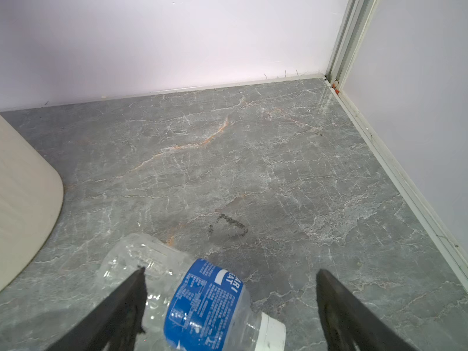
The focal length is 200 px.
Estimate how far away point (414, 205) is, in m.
0.252
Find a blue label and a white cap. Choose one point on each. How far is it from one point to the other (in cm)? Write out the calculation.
Blue label: at (201, 310), depth ≈ 14.7 cm
White cap: at (271, 339), depth ≈ 14.9 cm
Offset in the image plane ≈ 5.7 cm
Depth offset = 14.9 − 14.7 = 0.2 cm
Distance = √(offset in the image plane² + depth offset²) = √(5.7² + 0.2²) = 5.7 cm
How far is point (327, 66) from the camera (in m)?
0.459
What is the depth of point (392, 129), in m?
0.327
